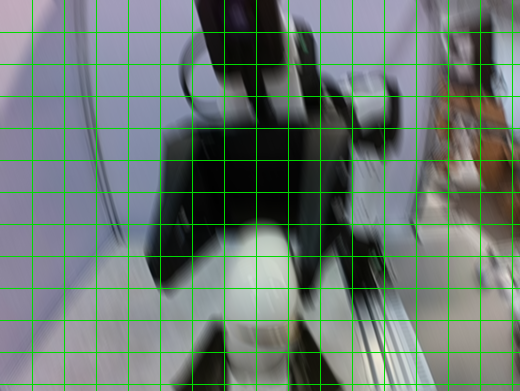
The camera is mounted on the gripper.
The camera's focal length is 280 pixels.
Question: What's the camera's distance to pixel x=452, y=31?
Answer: around 61.5 centimeters

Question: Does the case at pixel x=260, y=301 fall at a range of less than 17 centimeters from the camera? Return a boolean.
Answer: true

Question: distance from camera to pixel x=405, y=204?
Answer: around 81.3 centimeters

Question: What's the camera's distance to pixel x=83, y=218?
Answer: around 72.9 centimeters

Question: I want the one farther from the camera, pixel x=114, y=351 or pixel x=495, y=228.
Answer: pixel x=495, y=228

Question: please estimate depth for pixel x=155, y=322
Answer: around 53.7 centimeters

